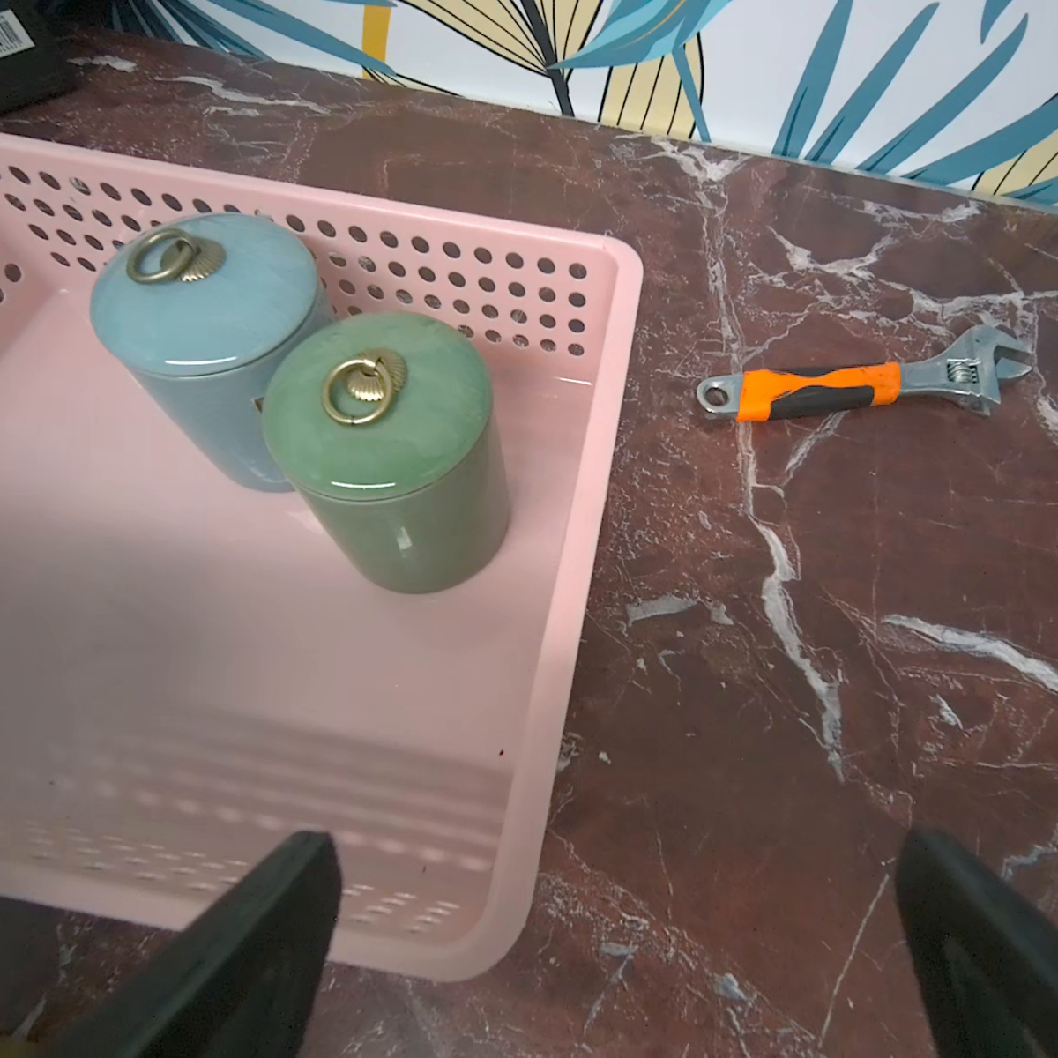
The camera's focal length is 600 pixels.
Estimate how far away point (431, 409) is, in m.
0.206
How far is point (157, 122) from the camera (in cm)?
41.0
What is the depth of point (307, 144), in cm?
41.1
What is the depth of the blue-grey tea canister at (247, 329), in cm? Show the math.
Physical size ≈ 7.9 cm
Edges: (161, 408), (316, 267)
Size in the image = √((316 − 161)² + (408 − 267)²) = 210 px
Depth = focal length × physical size ÷ size in the image = 600 × 7.9 ÷ 210 = 22.6 cm
